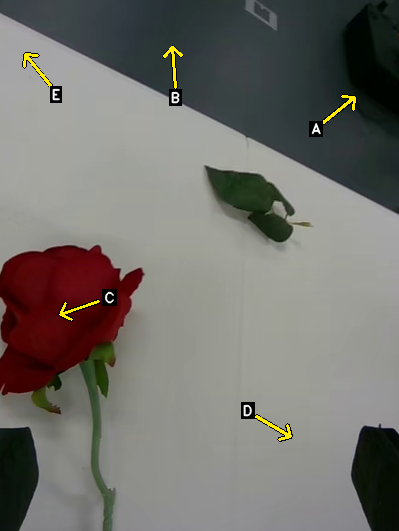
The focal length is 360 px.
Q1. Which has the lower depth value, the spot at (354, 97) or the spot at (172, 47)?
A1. Comparing how far the spot at (354, 97) and the spot at (172, 47) are from the camera, the nearer is the spot at (172, 47).

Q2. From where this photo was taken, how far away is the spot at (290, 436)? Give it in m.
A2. In this image, the depth of the spot at (290, 436) is roughly 0.30 metres.

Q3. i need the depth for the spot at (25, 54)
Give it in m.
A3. The camera sees the spot at (25, 54) at a depth of 0.29 metres.

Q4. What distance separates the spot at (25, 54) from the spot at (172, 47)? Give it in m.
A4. From the spot at (25, 54) to the spot at (172, 47) it is 1.42 metres.

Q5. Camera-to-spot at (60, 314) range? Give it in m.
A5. The camera is separated from the spot at (60, 314) by 0.18 metres.

